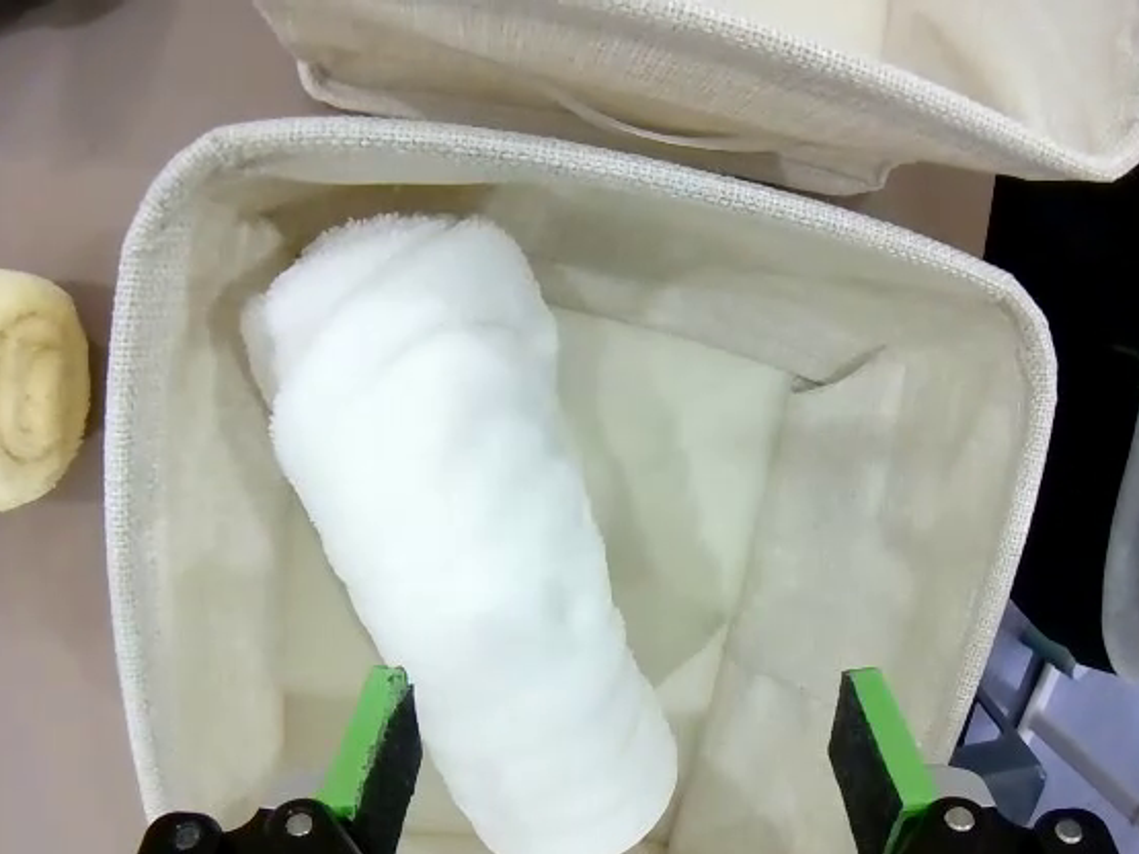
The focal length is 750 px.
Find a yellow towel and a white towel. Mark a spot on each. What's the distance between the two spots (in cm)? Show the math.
Yellow towel: at (31, 337), depth ≈ 17.2 cm
White towel: at (405, 343), depth ≈ 16.6 cm
Gap across the image ≈ 13.5 cm
Depth gap = 17.2 − 16.6 = 0.6 cm
Straight-line distance = √(gap across the image² + depth gap²) = √(13.5² + 0.6²) = 13.5 cm
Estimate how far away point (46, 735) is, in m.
0.25
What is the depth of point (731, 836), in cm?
29.8
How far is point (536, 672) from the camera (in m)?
0.20
